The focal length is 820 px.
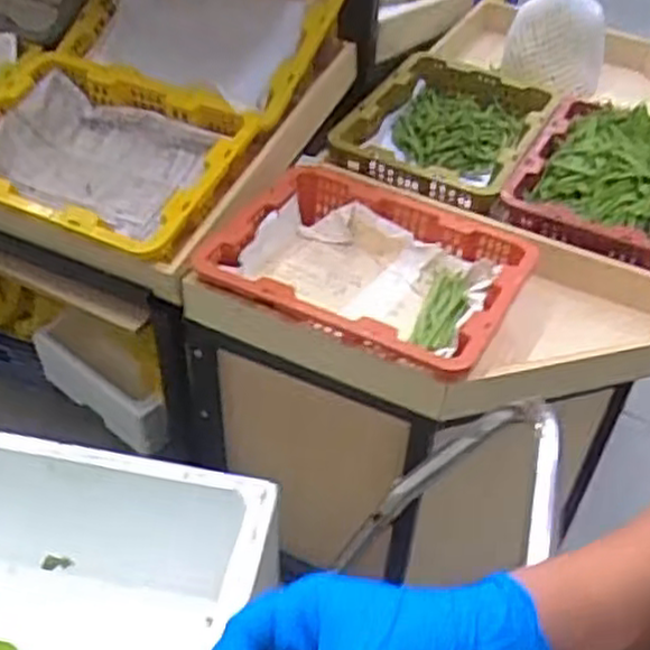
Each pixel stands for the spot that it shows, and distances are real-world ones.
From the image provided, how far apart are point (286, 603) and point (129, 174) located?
100.6 centimetres

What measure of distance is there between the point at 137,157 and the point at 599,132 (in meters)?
0.77

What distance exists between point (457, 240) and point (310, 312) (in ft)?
0.94

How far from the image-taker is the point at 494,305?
1.02 m

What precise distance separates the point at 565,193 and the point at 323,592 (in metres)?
1.04

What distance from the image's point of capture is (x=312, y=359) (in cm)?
104.3

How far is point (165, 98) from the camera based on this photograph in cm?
126.8

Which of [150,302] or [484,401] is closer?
[484,401]

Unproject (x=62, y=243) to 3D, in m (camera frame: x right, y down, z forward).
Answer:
(-0.356, -0.109, 1.147)

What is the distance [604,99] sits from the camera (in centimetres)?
154.3

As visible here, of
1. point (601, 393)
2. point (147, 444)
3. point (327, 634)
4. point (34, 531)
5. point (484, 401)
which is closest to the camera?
point (327, 634)

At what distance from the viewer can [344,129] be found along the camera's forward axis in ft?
4.44

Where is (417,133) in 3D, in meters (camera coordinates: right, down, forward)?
(0.165, -0.337, 1.475)

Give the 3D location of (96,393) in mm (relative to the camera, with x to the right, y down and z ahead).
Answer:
(-435, 133, 1590)

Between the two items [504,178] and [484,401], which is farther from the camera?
[504,178]

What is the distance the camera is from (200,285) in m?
1.07

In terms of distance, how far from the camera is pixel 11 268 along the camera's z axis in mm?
1267

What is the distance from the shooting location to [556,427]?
79.7 centimetres

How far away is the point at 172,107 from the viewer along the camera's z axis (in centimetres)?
126.1

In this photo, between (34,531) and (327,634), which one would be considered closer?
(327,634)

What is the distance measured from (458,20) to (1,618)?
147.0 cm

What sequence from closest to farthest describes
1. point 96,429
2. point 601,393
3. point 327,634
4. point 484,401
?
point 327,634 < point 484,401 < point 601,393 < point 96,429

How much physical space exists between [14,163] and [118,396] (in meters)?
0.45
